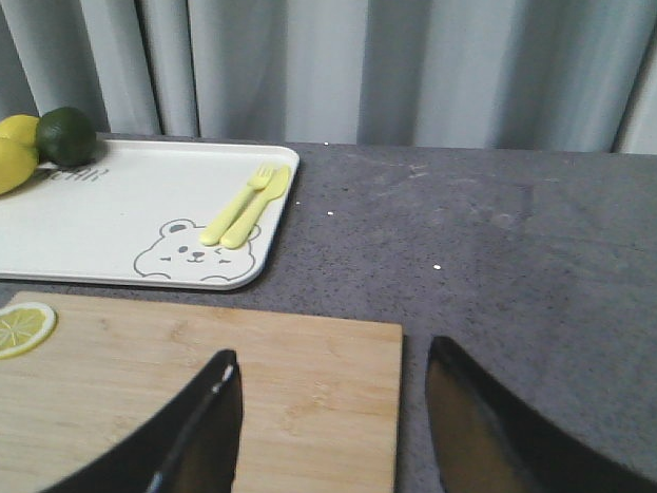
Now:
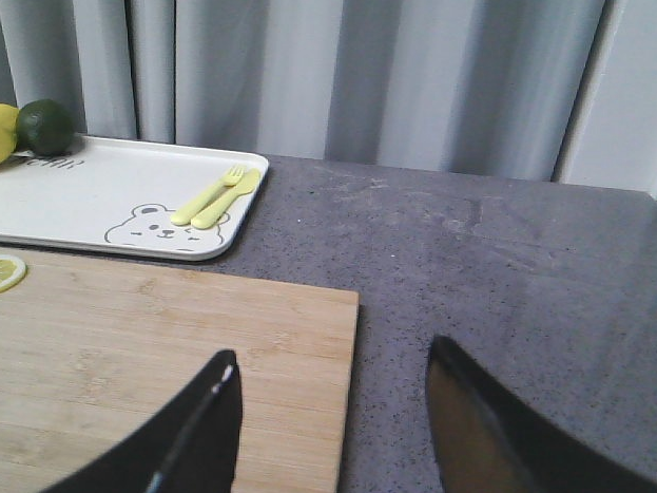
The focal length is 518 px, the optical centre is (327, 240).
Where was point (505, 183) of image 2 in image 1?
[559, 158]
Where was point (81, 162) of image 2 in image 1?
[105, 171]
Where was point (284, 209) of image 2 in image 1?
[317, 213]
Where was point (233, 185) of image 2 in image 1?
[262, 188]
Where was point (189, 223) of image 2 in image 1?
[219, 242]
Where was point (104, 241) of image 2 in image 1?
[134, 271]
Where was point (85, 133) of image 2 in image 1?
[108, 132]
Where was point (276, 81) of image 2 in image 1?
[301, 62]
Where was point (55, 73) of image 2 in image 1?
[70, 71]
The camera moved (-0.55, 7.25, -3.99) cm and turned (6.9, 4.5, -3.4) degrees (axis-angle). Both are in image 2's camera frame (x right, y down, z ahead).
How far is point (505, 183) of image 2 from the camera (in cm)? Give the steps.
Same point in image 1: (559, 158)
Lens distortion: small
With the camera's turn undone = (559, 158) rotated by (-6.9, -4.5, 3.4) degrees = (512, 235)
Parallax in y = 235 - 183 = 52 px
Pixels from centre = 235 - 240 = -5 px
Depth = (focal length * move down - pixels from centre * move ahead) / parallax = (518 * 7.25 - (-5) * (-3.99)) / 52 = (3755.5 - 19.95) / 52 = 3735.55 / 52 = 71.8 cm
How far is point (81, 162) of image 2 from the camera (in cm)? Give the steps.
Same point in image 1: (105, 171)
Lens distortion: small
With the camera's turn undone = (105, 171) rotated by (-6.9, -4.5, 3.4) degrees = (61, 218)
Parallax in y = 218 - 162 = 56 px
Pixels from centre = 218 - 240 = -22 px
Depth = (focal length * move down - pixels from centre * move ahead) / parallax = (518 * 7.25 - (-22) * (-3.99)) / 56 = (3755.5 - 87.78) / 56 = 3667.72 / 56 = 65.5 cm
